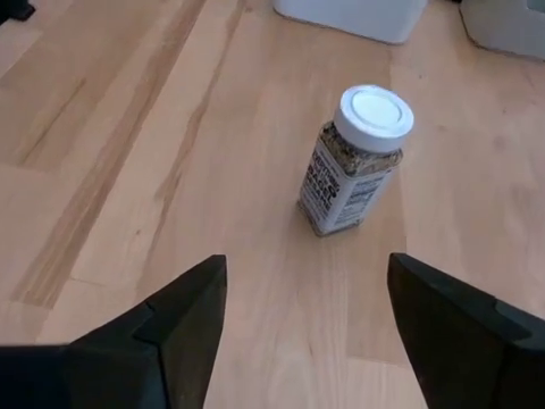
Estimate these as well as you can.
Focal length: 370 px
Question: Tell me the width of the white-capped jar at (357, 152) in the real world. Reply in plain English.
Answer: 2 in wide.

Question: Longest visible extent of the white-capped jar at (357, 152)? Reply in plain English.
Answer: 4 in.

